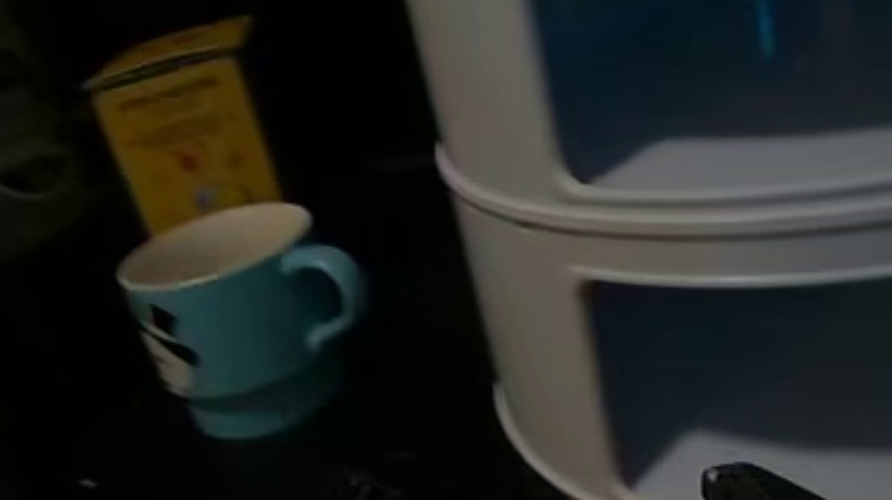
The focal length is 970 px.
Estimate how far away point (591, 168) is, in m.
0.254
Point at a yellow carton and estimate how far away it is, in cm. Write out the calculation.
Location: (185, 123)
Edge pixels: (111, 148), (254, 108)
Size in the image = √((254 - 111)² + (148 - 108)²) = 148 px
Real size ≈ 6.9 cm
Distance from the camera = focal length × real size / size in the image = 970 × 6.9 / 148 = 45.2 cm
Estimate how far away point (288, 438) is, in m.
0.409
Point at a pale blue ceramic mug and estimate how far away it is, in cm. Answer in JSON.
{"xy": [240, 309], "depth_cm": 39.0}
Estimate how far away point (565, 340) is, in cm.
27.6
